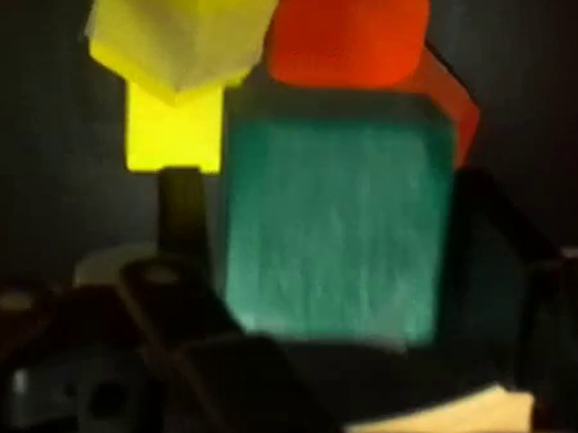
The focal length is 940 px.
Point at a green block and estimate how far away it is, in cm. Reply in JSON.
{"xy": [338, 171], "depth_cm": 16.0}
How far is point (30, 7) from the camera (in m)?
0.215
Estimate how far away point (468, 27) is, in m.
0.244
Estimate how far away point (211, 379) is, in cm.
9.5
